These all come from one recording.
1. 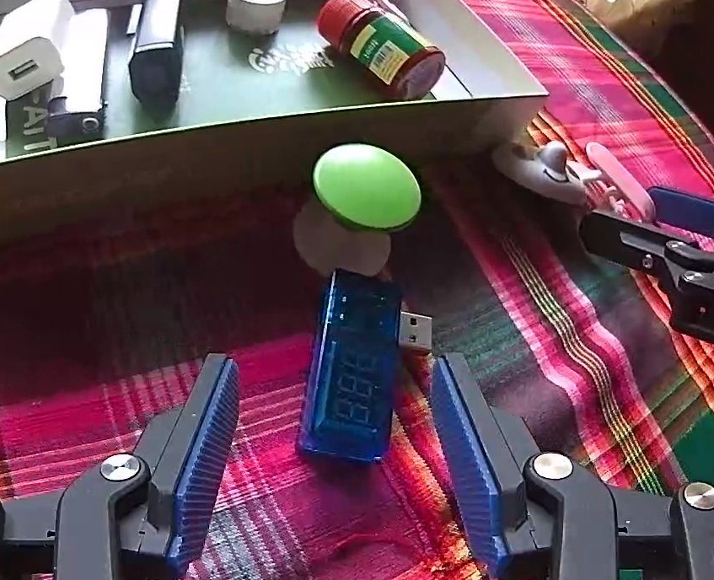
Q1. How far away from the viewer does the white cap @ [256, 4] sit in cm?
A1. About 20.5cm from the camera.

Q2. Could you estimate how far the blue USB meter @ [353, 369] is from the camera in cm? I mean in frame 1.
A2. 13.8cm, roughly.

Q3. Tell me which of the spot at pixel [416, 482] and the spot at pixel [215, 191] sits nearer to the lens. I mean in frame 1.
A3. The nearer one is the spot at pixel [416, 482].

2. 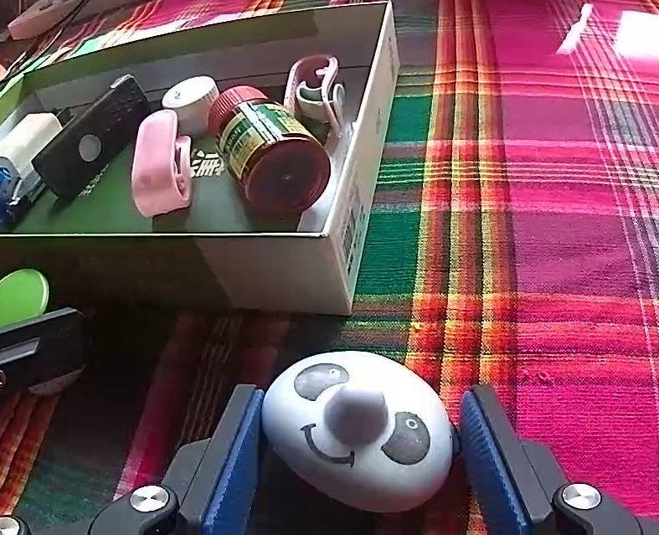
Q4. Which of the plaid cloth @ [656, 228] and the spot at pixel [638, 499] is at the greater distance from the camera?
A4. It would be the plaid cloth @ [656, 228].

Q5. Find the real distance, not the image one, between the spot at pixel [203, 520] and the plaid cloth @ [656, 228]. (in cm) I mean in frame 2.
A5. It comes to 16.1cm.

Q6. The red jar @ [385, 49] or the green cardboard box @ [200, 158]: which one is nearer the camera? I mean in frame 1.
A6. The green cardboard box sits closer.

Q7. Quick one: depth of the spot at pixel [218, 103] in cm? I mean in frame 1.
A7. About 19.1cm.

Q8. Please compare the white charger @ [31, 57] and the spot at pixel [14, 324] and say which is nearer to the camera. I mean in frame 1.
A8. It looks like the spot at pixel [14, 324] is nearer.

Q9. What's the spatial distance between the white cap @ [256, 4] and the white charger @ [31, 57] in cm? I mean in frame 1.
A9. The distance is about 10.4cm.

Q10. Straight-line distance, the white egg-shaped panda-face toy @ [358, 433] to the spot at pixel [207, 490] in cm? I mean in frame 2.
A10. About 3.4cm.

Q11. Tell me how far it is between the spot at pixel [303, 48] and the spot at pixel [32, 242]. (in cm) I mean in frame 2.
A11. It comes to 15.5cm.

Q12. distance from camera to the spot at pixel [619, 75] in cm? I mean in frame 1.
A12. Looks like 32.7cm.

